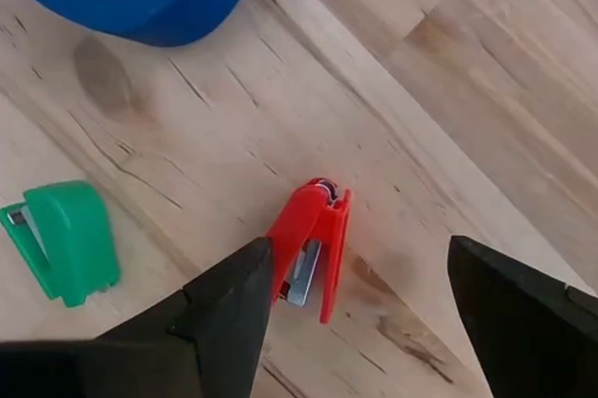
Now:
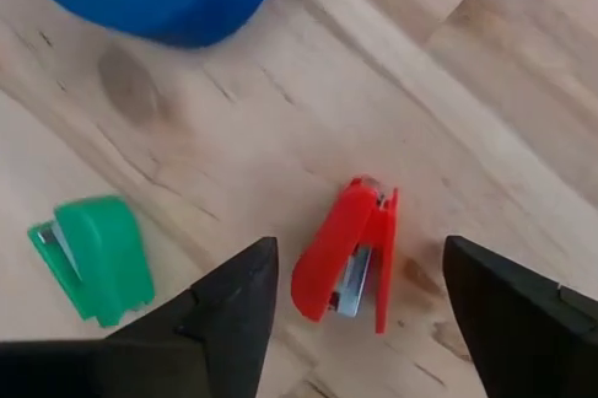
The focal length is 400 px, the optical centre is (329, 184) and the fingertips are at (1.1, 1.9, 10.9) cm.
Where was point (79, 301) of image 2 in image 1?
[46, 282]
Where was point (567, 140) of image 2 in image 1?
[508, 157]
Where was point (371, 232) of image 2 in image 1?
[320, 229]
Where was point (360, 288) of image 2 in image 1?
[308, 280]
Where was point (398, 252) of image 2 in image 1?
[348, 249]
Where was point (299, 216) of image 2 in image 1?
[259, 211]
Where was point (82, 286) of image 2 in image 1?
[50, 268]
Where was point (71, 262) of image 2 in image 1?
[40, 244]
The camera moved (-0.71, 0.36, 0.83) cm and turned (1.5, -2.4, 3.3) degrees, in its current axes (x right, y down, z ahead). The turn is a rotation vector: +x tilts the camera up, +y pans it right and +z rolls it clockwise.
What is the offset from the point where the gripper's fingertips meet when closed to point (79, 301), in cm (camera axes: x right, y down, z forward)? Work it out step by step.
In image 1: (46, 282)
Lens distortion: small
Corrected for the turn = (46, 282) rotated by (-1.5, 2.4, -3.3) degrees = (75, 306)
Parallax in y = 306 - 301 = 5 px, too small to triangulate
Depth ≈ 12.0 cm
Right of the camera = (x - centre x) · depth / focal length = (79 - 329) · 12.0 / 400 = -7.5 cm
Down from the camera = (y - centre y) · depth / focal length = (301 - 184) · 12.0 / 400 = 3.5 cm
Offset = (right, down, depth) - fingertips = (-7.5, 3.5, 12.0) - (1.1, 1.9, 10.9) = (-8.6, 1.6, 1.1) cm
If I closed now, would that point be between the fingertips? no
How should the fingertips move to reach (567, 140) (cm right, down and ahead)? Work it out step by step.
In image 1: (508, 157)
Lens distortion: small
Corrected for the turn = (508, 157) rotated by (-1.5, 2.4, -3.3) degrees = (527, 156)
Parallax in x = 527 - 567 = -40 px
Pixels from centre = 527 - 329 = 198 px
Depth = (focal length · move right - pixels from centre · move ahead) / parallax = (400 · (-0.71) - 198 · 0.83) / (-40) = (-284 - 164.34) / (-40) = -448.34 / (-40) = 11.2 cm
Right of the camera = (x - centre x) · depth / focal length = (567 - 329) · 11.2 / 400 = 6.7 cm
Down from the camera = (y - centre y) · depth / focal length = (140 - 184) · 11.2 / 400 = -1.2 cm
Offset = (right, down, depth) - fingertips = (6.7, -1.2, 11.2) - (1.1, 1.9, 10.9) = (5.6, -3.1, 0.3) cm
If I closed now, would that point be between the fingertips? no
